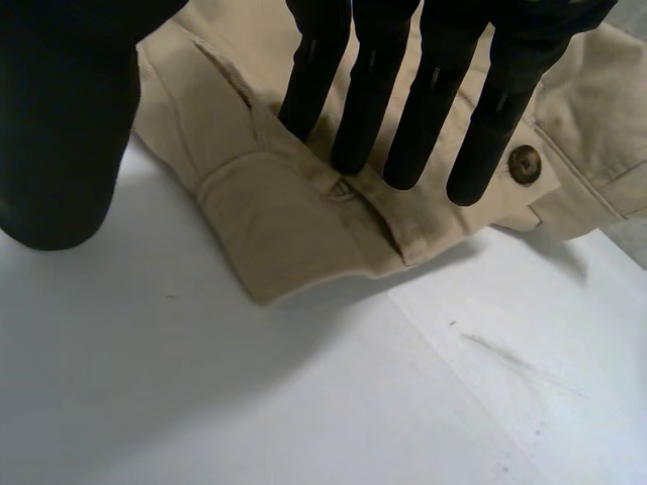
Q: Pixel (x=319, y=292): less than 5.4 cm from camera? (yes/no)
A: no
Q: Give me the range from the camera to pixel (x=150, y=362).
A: 9.7 cm
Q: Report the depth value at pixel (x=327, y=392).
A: 11.5 cm
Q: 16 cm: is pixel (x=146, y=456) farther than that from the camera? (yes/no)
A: no
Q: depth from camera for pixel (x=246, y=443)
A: 9.8 cm
